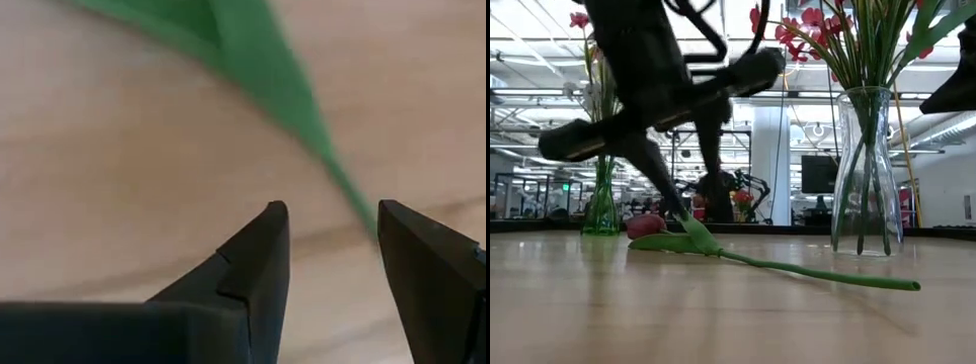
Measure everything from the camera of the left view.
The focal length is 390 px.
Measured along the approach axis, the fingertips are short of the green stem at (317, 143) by 42 mm.
